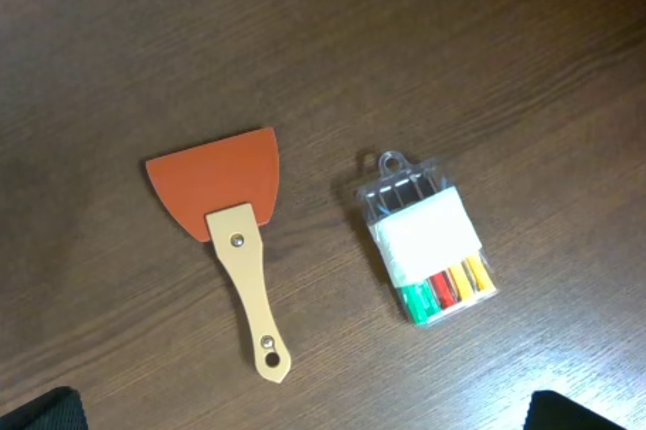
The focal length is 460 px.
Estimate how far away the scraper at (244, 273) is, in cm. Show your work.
Real size ≈ 18.1 cm
Edge pixels: (208, 143), (274, 380)
Apparent size = √((274 − 208)² + (380 − 143)²) = 246 px
Distance from the camera = focal length × real size / apparent size = 460 × 18.1 / 246 = 33.8 cm
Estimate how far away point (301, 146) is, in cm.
36.4
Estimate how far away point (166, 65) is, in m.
0.370
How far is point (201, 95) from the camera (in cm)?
36.7
